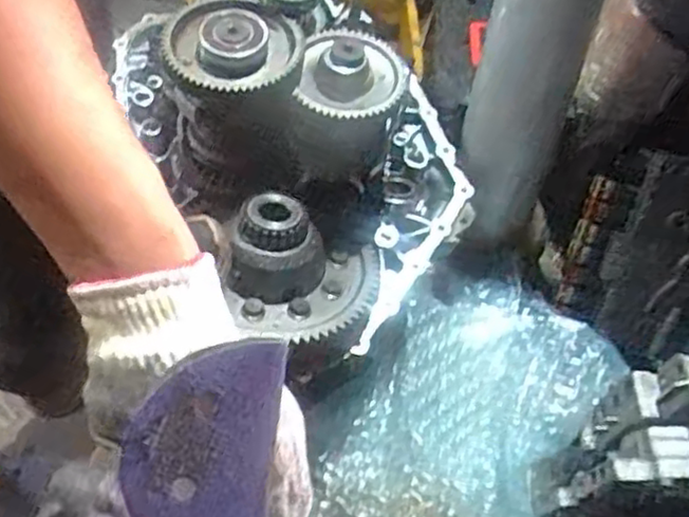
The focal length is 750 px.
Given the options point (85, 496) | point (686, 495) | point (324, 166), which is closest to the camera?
point (85, 496)

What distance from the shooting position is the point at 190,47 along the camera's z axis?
2.288 ft

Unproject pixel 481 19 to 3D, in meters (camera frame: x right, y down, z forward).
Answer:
(0.204, -0.365, 1.164)

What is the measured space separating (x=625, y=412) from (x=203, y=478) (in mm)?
563

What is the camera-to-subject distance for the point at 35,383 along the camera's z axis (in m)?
0.629

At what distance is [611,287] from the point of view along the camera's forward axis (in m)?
0.921

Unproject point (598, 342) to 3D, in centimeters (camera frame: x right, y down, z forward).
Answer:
(27.0, 8.9, 84.6)

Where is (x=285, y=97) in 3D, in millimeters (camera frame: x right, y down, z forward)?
(-57, -154, 711)

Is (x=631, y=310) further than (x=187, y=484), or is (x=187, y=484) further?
(x=631, y=310)

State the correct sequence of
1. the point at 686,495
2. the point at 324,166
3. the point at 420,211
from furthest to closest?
1. the point at 420,211
2. the point at 324,166
3. the point at 686,495

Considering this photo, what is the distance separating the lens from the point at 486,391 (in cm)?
86.8

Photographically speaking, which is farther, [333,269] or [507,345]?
[507,345]

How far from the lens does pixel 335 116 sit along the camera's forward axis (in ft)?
2.328

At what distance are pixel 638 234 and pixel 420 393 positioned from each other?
32.3 cm

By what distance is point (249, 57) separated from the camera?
70.1cm

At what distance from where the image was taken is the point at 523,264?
99.6cm

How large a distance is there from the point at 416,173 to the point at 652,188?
0.841 ft

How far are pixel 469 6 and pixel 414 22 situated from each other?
9.8 centimetres

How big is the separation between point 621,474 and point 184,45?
53.6 centimetres

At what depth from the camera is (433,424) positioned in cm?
77.9

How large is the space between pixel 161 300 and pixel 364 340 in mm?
456

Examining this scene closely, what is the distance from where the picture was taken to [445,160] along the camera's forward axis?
0.910 m

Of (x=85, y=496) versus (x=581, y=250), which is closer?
(x=85, y=496)
